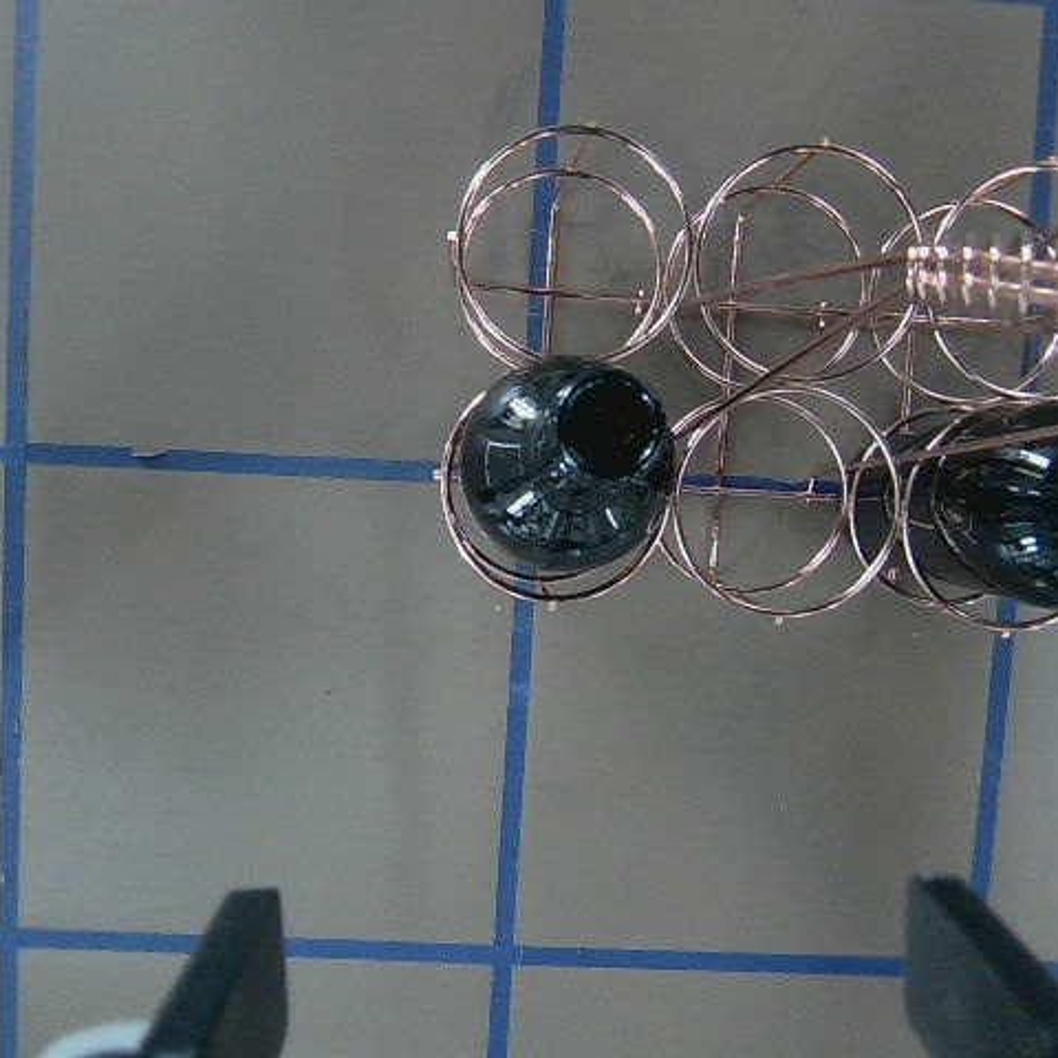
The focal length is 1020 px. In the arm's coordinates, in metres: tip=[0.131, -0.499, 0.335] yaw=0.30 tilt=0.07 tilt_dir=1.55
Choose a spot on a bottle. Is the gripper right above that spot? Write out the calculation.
Bottle: pixel (567, 441)
Going straight down, the gripper lands at: (525, 629)
Offset right in the image: about 0.003 m
Offset up in the image: about 0.077 m
Image right, in the arm's axes = (cos(yaw), sin(yaw)) = (cos(0.30), sin(0.30)) = (0.955, 0.296)
Image up, in the arm's axes = (-sin(yaw), cos(yaw)) = (-0.296, 0.955)
Move = offset right * image right + offset up * image up = 0.003 * (0.955, 0.296) + 0.077 * (-0.296, 0.955) = (-0.020, 0.074) m
Target = tip + move = (0.131, -0.499) + (-0.020, 0.074) = (0.111, -0.425) m
Distance to move = sqrt((-0.020)^2 + 0.074^2) = 0.077 m
Lined up (within 0.02 m)? 0.077 >= 0.02, so no
